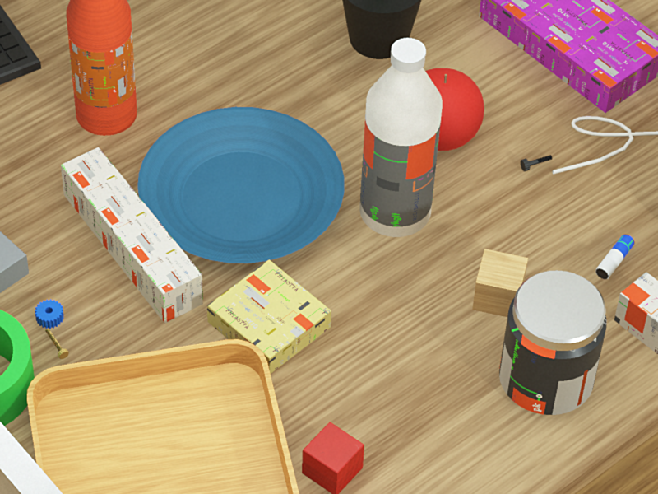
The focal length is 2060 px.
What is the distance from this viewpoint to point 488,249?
1.88 metres

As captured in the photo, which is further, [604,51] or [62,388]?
[604,51]

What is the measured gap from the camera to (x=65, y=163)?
1.92 m

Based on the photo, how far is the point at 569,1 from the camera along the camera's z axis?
82.19 inches

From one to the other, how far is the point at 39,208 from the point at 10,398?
0.798 feet

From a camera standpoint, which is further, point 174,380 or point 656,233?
point 656,233

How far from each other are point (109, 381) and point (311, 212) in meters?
0.26

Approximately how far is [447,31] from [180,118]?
0.30m

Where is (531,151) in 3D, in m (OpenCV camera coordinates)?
(0.198, -0.093, 2.006)

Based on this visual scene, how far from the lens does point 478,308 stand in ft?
6.16

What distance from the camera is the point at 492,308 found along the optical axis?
6.145 ft

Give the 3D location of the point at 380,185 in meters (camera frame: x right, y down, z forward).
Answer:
(0.047, -0.056, 1.884)

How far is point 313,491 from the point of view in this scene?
5.754ft

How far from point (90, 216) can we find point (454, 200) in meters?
0.35

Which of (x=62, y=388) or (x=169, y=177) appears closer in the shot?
(x=62, y=388)

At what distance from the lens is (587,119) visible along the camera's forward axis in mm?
2034

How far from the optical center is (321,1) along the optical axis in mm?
2130
